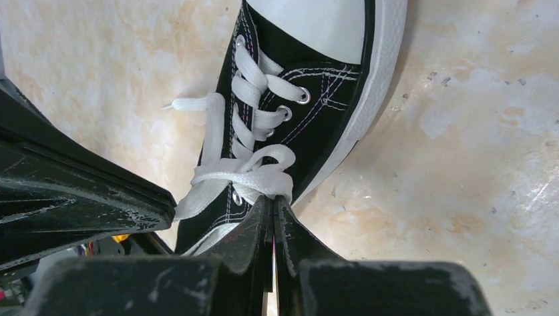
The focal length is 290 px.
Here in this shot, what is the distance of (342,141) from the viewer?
0.15 m

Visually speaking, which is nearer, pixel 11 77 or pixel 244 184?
pixel 244 184

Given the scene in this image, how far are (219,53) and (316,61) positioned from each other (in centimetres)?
10.1

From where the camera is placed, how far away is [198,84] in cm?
22.6

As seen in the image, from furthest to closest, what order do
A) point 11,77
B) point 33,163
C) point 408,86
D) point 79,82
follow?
point 11,77, point 79,82, point 408,86, point 33,163

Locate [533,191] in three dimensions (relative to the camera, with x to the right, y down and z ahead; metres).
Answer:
(0.115, 0.015, 0.129)

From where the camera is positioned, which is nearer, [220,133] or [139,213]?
[139,213]

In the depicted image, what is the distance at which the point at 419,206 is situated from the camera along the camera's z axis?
0.16 m

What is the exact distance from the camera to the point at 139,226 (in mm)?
121

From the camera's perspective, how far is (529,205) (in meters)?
0.13

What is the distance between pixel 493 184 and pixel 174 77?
0.23 m

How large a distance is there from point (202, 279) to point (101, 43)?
328 mm

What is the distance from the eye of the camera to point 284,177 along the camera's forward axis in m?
0.14

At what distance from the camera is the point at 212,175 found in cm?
13.8

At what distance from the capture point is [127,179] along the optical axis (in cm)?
11.5

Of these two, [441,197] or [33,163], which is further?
[441,197]

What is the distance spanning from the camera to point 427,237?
16.0cm

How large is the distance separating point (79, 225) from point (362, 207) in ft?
0.48

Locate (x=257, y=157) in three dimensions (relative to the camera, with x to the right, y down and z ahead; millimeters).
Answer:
(-11, 0, 146)

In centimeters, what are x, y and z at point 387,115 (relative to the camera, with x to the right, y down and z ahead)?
(5.8, -2.3, 15.5)

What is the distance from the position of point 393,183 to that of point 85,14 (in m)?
0.33

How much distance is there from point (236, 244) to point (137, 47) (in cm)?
24.0

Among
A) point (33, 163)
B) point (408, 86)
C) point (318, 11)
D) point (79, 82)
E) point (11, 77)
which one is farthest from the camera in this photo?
point (11, 77)
